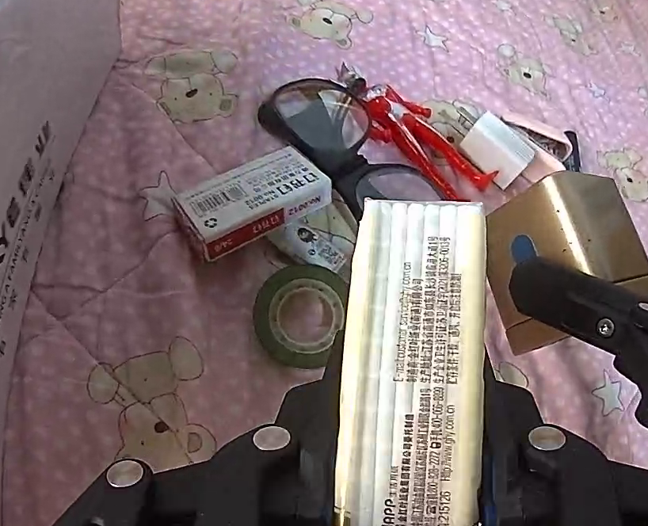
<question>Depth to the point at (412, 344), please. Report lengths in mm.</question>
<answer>Approximately 80 millimetres</answer>
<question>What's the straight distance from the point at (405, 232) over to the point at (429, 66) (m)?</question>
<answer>Approximately 0.287 metres</answer>
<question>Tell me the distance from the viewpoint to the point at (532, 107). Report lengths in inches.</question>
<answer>Approximately 13.6 inches</answer>
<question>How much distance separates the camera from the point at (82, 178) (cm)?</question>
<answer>Approximately 22.8 centimetres</answer>
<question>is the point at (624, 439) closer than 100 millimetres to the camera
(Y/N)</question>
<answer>N</answer>
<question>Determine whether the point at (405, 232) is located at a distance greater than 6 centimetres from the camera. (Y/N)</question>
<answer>Y</answer>
